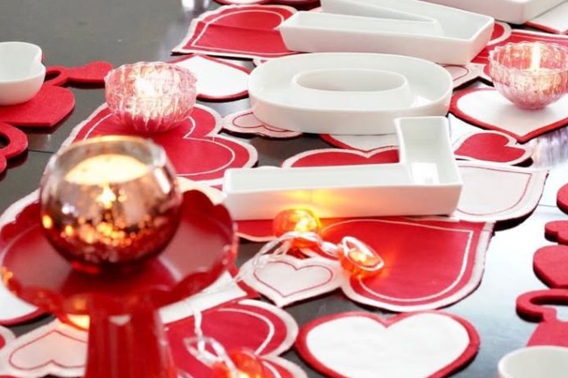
### Say the depth of the red pedestal cake stand seen at (x=124, y=322). Give it in millimeters.
1023mm

### Say the depth of the white ceramic letter o dish seen at (x=346, y=92). Give it in millimeters.
1332mm

### Say the depth of the spot at (x=259, y=151). Give it in millimeters.
1279mm

### Say the depth of the spot at (x=62, y=201). Give it in millimeters.
996mm

